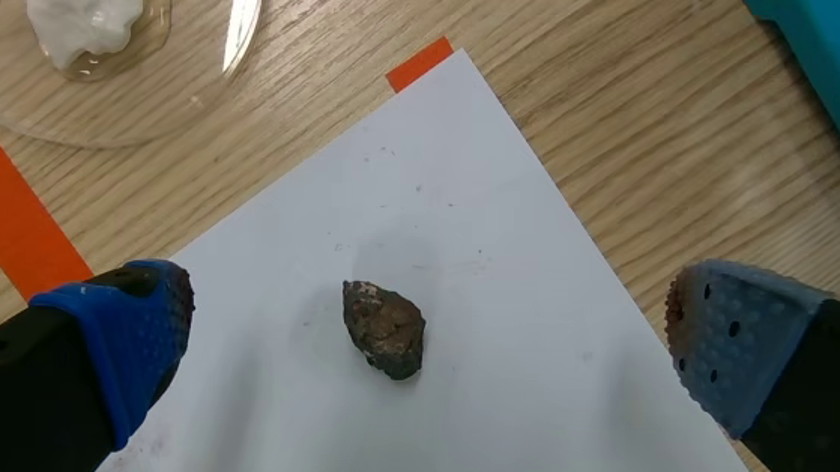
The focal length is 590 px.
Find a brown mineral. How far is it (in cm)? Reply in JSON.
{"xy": [386, 325], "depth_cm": 14.4}
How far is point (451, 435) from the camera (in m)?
0.164
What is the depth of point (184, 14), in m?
0.157
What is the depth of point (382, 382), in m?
0.163
